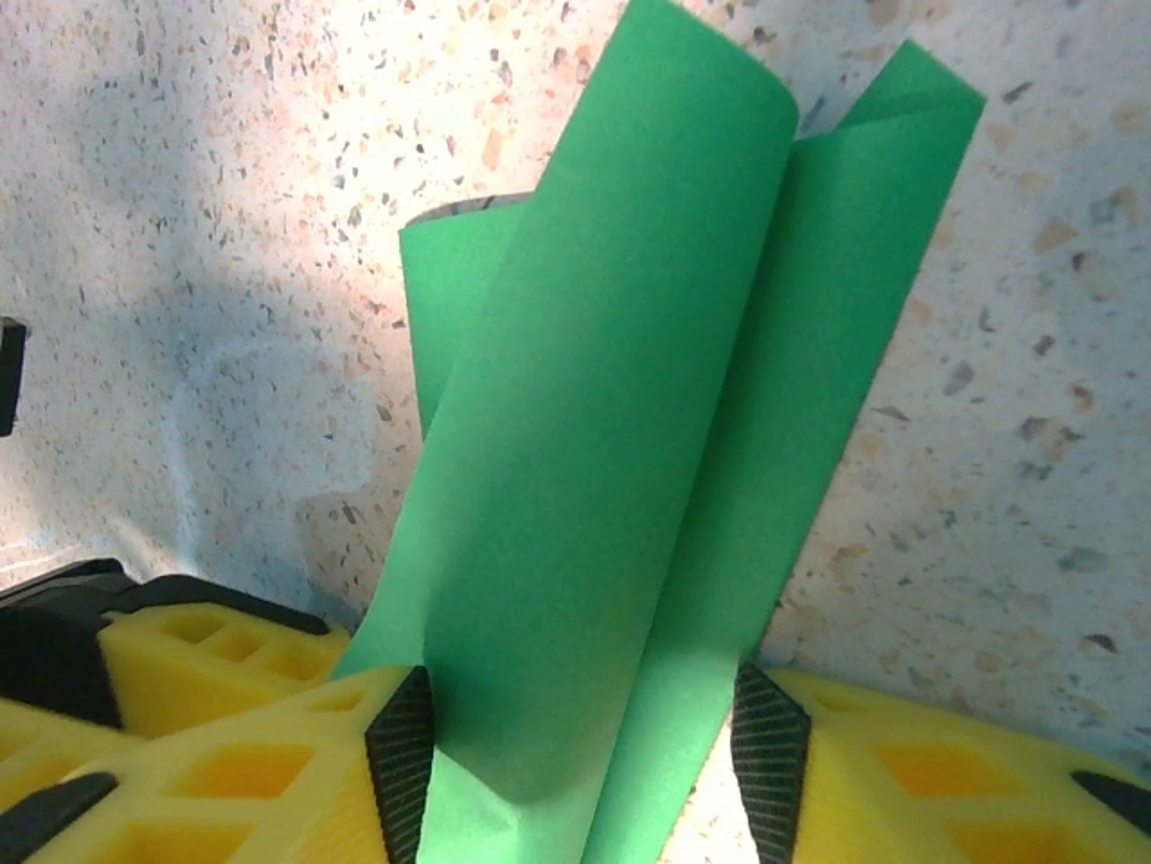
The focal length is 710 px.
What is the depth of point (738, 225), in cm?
7.2
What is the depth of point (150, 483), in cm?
20.7
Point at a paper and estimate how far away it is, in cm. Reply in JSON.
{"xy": [594, 503], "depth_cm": 8.1}
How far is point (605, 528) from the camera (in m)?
0.08
